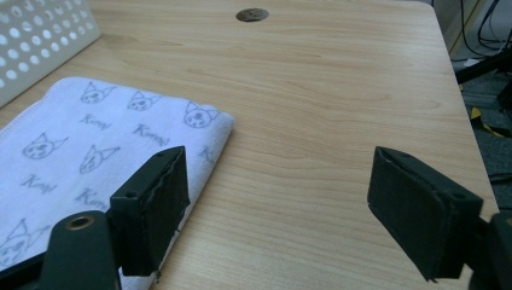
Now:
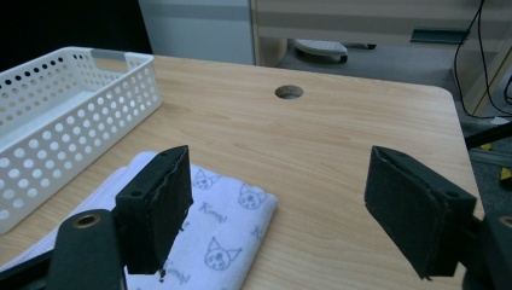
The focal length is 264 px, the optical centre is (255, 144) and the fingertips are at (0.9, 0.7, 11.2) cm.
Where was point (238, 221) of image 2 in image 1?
[182, 142]
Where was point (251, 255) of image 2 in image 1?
[200, 179]
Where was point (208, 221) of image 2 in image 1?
[145, 145]
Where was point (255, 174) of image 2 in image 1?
[209, 97]
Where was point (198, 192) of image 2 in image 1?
[133, 114]
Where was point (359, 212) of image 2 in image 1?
[330, 128]
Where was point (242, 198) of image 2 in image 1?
[188, 117]
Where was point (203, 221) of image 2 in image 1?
[138, 145]
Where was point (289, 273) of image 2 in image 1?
[248, 198]
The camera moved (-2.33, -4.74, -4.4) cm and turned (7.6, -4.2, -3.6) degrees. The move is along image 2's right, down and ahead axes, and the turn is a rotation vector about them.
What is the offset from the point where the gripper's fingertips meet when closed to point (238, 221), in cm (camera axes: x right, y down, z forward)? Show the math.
Match in image 1: (182, 142)
Lens distortion: small
Corrected for the turn = (182, 142) rotated by (-7.6, 4.2, 3.6) degrees = (201, 173)
Disparity in y = 173 - 221 = -48 px
Pixels from centre = 173 - 144 = 29 px
Depth = (focal length * move down - pixels from centre * move ahead) / disparity = (264 * (-4.74) - 29 * (-4.4)) / (-48) = (-1251.36 - (-127.6)) / (-48) = -1123.76 / (-48) = 23.4 cm
Right of the camera = (x - centre x) * depth / focal length = (238 - 255) * 23.4 / 264 = -1.5 cm
Down from the camera = (y - centre y) * depth / focal length = (221 - 144) * 23.4 / 264 = 6.8 cm
Offset = (right, down, depth) - fingertips = (-1.5, 6.8, 23.4) - (0.9, 0.7, 11.2) = (-2.4, 6.1, 12.2) cm
Between the fingers? no
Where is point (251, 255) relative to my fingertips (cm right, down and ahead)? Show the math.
Match in image 1: (200, 179)
Lens distortion: small
Corrected for the turn = (200, 179) rotated by (-7.6, 4.2, 3.6) degrees = (216, 212)
Disparity in y = 212 - 255 = -43 px
Pixels from centre = 212 - 144 = 68 px
Depth = (focal length * move down - pixels from centre * move ahead) / disparity = (264 * (-4.74) - 68 * (-4.4)) / (-43) = (-1251.36 - (-299.2)) / (-43) = -952.16 / (-43) = 22.1 cm
Right of the camera = (x - centre x) * depth / focal length = (251 - 255) * 22.1 / 264 = -0.3 cm
Down from the camera = (y - centre y) * depth / focal length = (255 - 144) * 22.1 / 264 = 9.3 cm
Offset = (right, down, depth) - fingertips = (-0.3, 9.3, 22.1) - (0.9, 0.7, 11.2) = (-1.2, 8.6, 10.9) cm
Between the fingers? no
